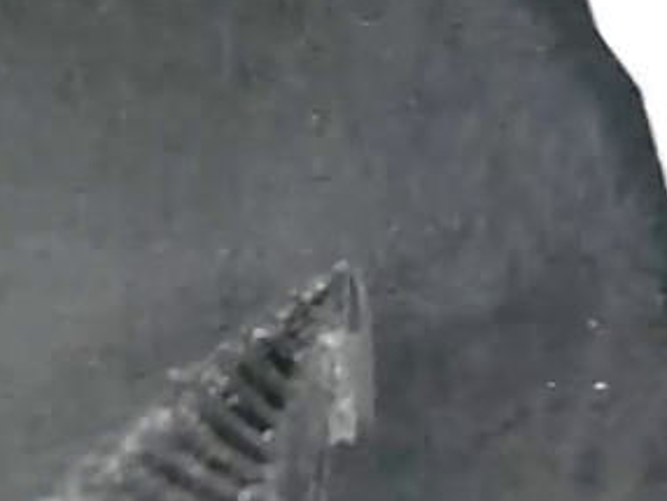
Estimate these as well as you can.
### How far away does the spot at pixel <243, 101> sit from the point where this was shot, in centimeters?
13.2 cm

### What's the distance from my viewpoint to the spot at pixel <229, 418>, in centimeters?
10.4 cm

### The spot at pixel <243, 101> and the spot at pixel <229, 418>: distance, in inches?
1.8 in

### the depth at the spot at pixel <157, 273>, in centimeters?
14.2 cm

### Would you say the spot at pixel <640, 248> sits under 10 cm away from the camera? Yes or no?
no

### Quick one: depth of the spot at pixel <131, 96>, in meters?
0.131 m

